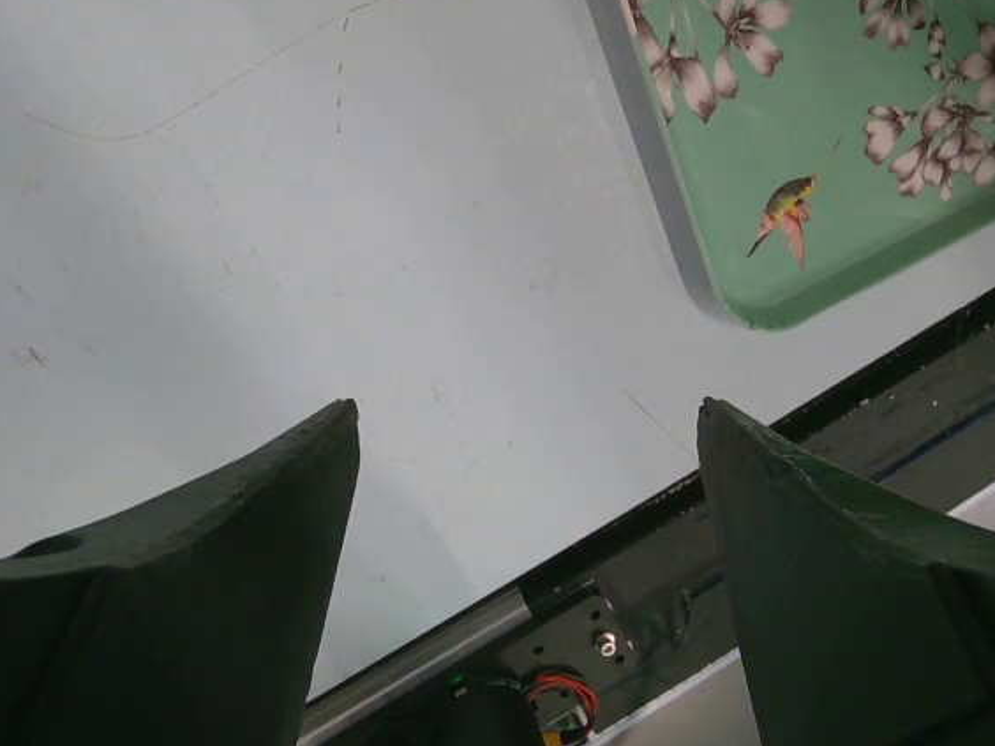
Query: Do I correct left or right to get aligned with the green floral tray near 808,73?
Result: Right.
Query: How far forward along the tool axis does the green floral tray near 808,73 sit relative to the gripper's fingertips, in m? Round it.
Result: 0.27m.
